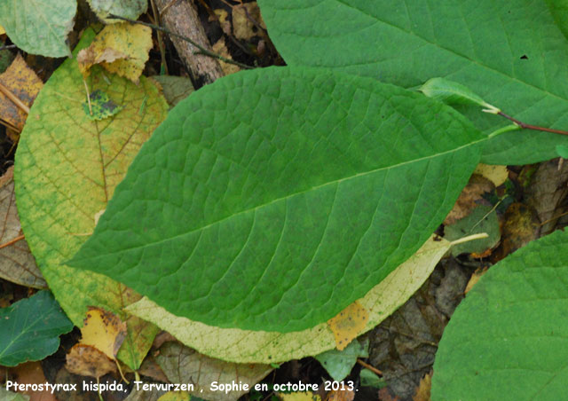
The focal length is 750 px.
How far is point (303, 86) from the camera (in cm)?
26.5
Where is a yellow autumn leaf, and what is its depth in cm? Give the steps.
Position in the image: (118, 51)
Opposite edges: (77, 61), (151, 41)
Size in pixels = sqrt((151 - 77)^2 + (61 - 41)^2) = 77 px
Physical size: about 3.1 cm
Depth = focal length * physical size / size in pixels = 750 * 3.1 / 77 = 30.2 cm
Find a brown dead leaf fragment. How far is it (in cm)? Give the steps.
Position in the image: (103, 331)
Opposite edges: (88, 311), (117, 352)
Size in pixels = sqrt((117 - 88)^2 + (352 - 311)^2) = 50 px
Physical size: about 2.0 cm
Depth = focal length * physical size / size in pixels = 750 * 2.0 / 50 = 30.0 cm
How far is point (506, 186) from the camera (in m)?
0.311
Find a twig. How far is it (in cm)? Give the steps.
Position in the image: (185, 39)
Opposite edges: (109, 14), (251, 67)
Size in pixels = sqrt((251 - 109)^2 + (67 - 14)^2) = 152 px
Physical size: about 6.2 cm
Depth = focal length * physical size / size in pixels = 750 * 6.2 / 152 = 30.6 cm
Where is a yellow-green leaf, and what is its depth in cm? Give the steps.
Position in the image: (81, 184)
Opposite edges: (83, 35), (129, 365)
Size in pixels = sqrt((129 - 83)^2 + (365 - 35)^2) = 333 px
Physical size: about 13.0 cm
Depth = focal length * physical size / size in pixels = 750 * 13.0 / 333 = 29.3 cm
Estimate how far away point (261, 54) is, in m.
0.321
